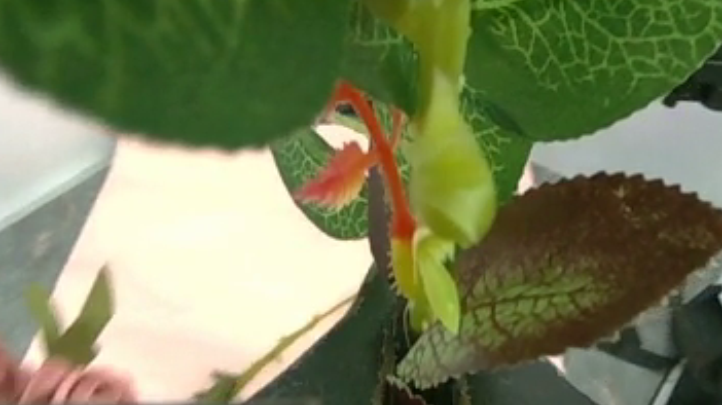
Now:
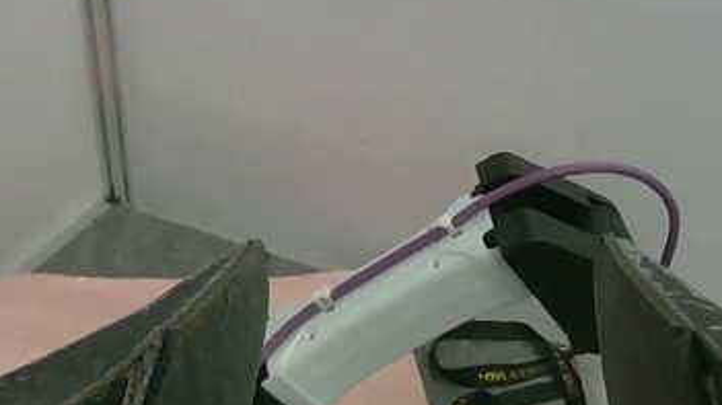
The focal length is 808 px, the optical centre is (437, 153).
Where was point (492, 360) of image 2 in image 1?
hidden
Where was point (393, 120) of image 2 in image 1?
out of view
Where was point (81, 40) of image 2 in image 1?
out of view
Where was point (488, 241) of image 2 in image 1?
moved
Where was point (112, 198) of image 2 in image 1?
hidden
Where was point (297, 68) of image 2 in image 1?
out of view
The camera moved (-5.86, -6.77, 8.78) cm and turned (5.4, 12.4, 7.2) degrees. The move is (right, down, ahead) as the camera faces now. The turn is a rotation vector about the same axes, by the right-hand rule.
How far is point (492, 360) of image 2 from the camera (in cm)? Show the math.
In image 1: hidden, so can't triangulate
Depth ≈ 93.3 cm
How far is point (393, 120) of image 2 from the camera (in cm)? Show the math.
In image 1: out of view, so can't triangulate
Depth ≈ 94.9 cm
